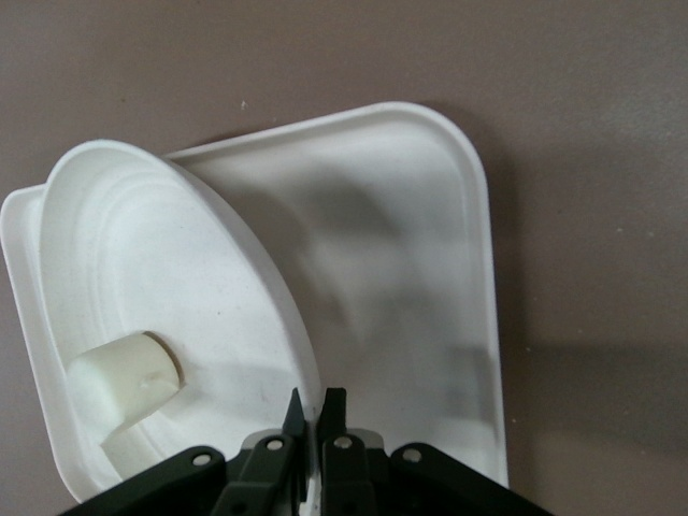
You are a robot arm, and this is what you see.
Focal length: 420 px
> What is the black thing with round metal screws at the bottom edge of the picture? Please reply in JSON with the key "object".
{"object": "robot gripper"}
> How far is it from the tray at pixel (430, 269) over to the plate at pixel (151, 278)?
Approximately 12.6 cm.
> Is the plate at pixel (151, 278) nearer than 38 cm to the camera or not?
Yes.
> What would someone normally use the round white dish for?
Holding or serving food
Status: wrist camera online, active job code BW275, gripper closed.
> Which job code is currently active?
The active job code is BW275.
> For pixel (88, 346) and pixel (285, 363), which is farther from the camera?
Pixel (88, 346).
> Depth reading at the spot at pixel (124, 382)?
Approximately 18.1 cm.
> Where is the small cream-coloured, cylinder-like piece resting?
It is resting in the round white dish on the left.
